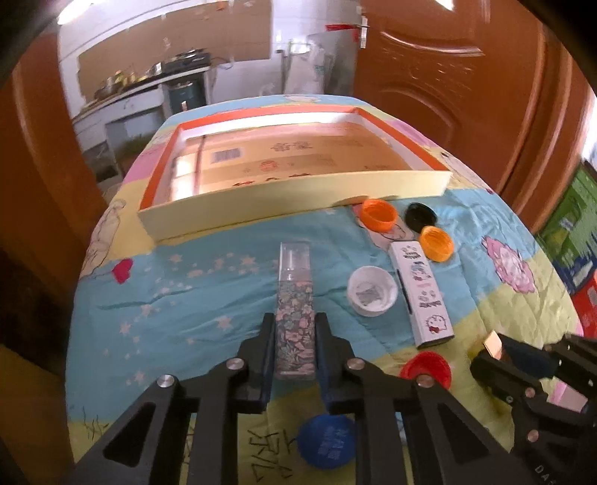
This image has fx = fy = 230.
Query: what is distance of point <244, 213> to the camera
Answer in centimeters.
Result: About 16.9 cm.
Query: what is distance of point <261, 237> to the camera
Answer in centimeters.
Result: About 16.7 cm.
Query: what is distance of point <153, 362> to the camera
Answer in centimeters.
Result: About 10.5 cm.
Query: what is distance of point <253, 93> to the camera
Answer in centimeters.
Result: About 155.7 cm.
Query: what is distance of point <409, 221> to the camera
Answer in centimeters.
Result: About 17.9 cm.
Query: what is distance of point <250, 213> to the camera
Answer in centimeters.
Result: About 17.2 cm.
